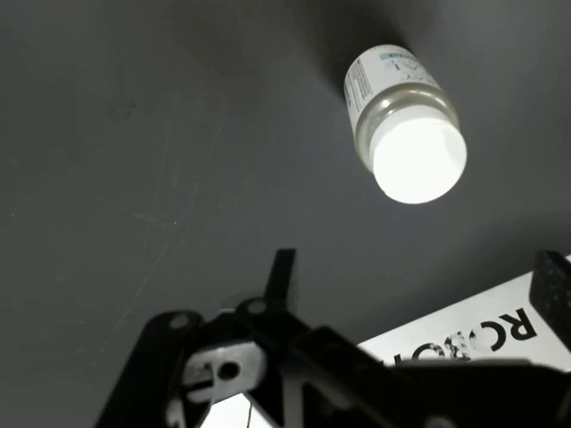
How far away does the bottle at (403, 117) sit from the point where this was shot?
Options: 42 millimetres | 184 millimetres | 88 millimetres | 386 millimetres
184 millimetres
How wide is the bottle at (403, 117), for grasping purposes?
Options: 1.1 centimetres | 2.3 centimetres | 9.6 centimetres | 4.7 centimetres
4.7 centimetres
